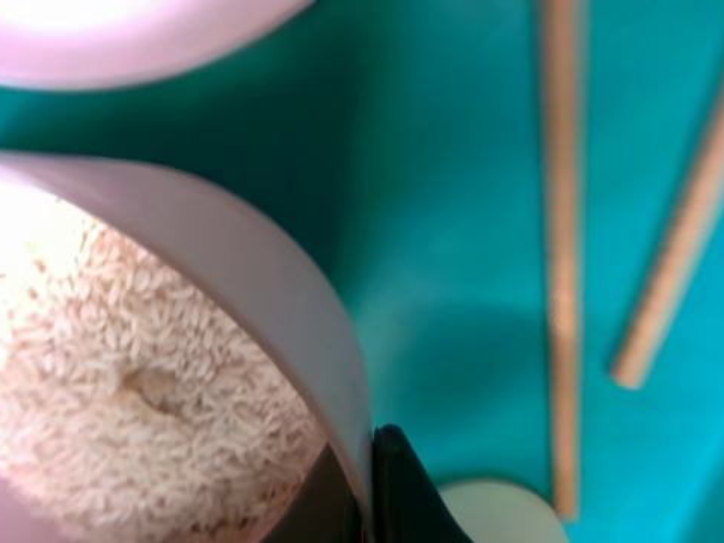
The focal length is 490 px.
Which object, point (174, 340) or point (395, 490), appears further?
point (174, 340)

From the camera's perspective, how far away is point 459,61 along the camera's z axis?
0.113 meters

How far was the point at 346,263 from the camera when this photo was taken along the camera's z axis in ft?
0.450

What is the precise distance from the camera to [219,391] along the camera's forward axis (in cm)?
12.1

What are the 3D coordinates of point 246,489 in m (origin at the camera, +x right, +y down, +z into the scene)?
(-0.029, 0.055, 0.123)

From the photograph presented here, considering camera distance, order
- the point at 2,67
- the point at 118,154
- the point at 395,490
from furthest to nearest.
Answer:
1. the point at 118,154
2. the point at 2,67
3. the point at 395,490

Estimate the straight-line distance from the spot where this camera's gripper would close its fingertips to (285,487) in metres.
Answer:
0.039

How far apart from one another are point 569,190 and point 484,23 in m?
0.045

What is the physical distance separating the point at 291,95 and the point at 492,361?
9.5cm

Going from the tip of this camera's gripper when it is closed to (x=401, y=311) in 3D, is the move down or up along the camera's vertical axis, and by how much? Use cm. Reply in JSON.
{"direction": "up", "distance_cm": 2.2}

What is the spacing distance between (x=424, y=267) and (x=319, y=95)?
0.053 meters

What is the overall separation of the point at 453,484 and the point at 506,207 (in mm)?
101

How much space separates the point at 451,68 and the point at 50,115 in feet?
0.328

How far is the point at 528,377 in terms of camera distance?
15.1cm

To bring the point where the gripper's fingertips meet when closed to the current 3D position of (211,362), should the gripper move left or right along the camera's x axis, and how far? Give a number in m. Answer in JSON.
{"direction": "left", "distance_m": 0.037}

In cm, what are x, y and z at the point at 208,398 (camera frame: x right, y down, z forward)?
(-3.8, 3.1, 12.1)

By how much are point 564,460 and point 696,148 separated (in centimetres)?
10.5

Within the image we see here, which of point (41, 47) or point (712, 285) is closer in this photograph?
point (41, 47)

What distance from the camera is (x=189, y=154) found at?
12.6 cm

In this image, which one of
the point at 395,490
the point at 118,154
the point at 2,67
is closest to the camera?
the point at 395,490

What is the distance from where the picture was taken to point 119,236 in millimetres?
116

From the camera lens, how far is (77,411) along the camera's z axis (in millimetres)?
121

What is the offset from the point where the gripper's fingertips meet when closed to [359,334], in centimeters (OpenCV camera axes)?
(-0.1, -1.5, 5.2)

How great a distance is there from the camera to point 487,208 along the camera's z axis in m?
0.128

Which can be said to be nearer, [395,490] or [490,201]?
[395,490]

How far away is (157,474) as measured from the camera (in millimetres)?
123

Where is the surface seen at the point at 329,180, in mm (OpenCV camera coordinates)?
(-8, -24, 127)
